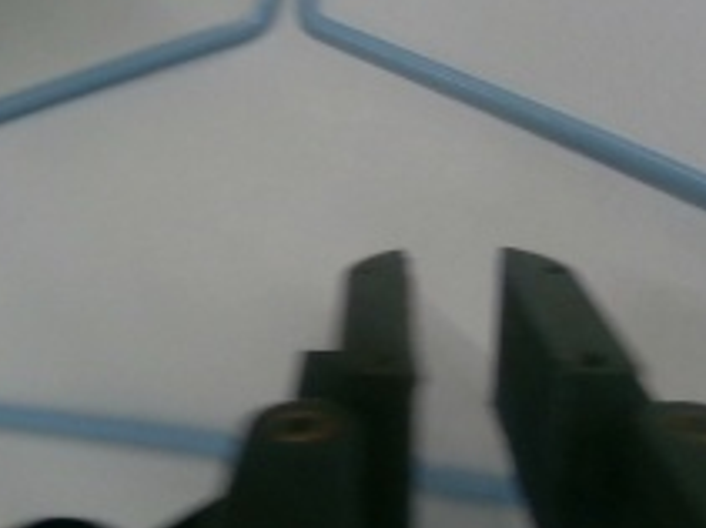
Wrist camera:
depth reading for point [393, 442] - 7.6 cm
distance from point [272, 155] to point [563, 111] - 6.0 cm
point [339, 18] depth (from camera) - 16.4 cm
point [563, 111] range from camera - 14.4 cm
